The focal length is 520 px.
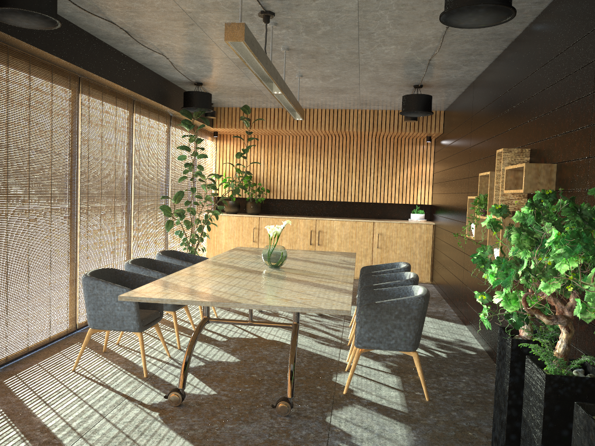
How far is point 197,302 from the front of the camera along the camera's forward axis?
3.96 metres

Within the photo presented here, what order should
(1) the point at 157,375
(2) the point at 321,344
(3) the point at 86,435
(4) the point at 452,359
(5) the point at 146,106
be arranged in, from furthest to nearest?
1. (5) the point at 146,106
2. (2) the point at 321,344
3. (4) the point at 452,359
4. (1) the point at 157,375
5. (3) the point at 86,435

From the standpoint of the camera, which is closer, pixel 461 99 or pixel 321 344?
pixel 321 344

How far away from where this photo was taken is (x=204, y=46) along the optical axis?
6171mm

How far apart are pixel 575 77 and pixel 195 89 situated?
21.1 ft

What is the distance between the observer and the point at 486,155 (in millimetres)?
6457

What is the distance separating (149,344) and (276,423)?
7.96ft

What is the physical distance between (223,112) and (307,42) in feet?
16.5

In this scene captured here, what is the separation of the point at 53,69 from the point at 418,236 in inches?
298

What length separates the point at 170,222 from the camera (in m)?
8.80

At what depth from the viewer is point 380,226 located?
10.8 meters

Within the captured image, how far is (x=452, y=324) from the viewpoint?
7.34m

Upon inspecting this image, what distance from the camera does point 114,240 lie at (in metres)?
7.14

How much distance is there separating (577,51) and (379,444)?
10.5 feet

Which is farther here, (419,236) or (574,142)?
(419,236)

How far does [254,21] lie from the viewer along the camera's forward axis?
5198mm

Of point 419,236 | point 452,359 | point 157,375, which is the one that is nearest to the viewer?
point 157,375

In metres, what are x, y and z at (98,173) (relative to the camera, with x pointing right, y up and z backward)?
(-2.55, 0.64, -6.60)

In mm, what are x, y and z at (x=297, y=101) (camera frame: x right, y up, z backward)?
(-4, 1617, -6847)

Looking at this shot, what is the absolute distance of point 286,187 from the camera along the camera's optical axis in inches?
459

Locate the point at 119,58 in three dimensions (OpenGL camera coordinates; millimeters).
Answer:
(-2249, 2087, -6530)

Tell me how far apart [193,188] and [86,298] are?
4.13 meters

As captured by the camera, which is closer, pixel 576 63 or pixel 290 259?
pixel 576 63
